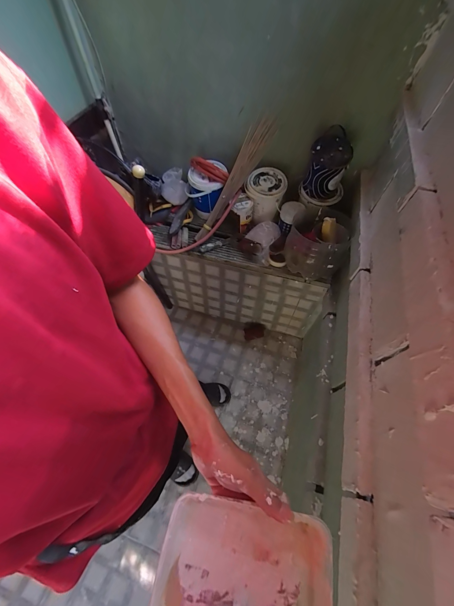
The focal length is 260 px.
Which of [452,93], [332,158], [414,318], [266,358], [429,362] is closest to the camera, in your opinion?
[429,362]

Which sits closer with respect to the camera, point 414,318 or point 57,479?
point 57,479

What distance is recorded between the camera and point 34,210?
180mm

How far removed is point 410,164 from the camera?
0.646 metres

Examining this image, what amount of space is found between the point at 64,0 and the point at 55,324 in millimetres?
1220

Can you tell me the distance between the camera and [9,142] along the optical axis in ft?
0.551

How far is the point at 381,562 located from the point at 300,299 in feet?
3.068

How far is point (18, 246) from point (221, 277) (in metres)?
1.095

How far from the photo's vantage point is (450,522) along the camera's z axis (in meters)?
0.286

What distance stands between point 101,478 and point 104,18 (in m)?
1.406

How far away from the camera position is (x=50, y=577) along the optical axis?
0.326m

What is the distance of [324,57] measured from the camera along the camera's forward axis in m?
0.737

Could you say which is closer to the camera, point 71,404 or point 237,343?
point 71,404

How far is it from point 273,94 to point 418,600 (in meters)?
1.345

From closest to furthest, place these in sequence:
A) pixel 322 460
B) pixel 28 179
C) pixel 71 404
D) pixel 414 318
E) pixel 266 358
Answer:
1. pixel 28 179
2. pixel 71 404
3. pixel 414 318
4. pixel 322 460
5. pixel 266 358

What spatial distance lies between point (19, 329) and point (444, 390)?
0.488 metres

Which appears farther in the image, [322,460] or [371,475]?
[322,460]

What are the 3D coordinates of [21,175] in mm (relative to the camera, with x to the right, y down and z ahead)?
(-139, -86, 180)

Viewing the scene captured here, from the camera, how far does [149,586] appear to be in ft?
3.209

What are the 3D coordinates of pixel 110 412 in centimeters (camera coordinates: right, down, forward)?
(-12.7, 12.1, 28.2)

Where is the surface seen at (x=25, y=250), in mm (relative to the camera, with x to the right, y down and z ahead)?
(-135, -35, 177)

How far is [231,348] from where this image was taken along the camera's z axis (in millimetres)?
1496

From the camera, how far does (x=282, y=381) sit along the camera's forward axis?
4.556 feet
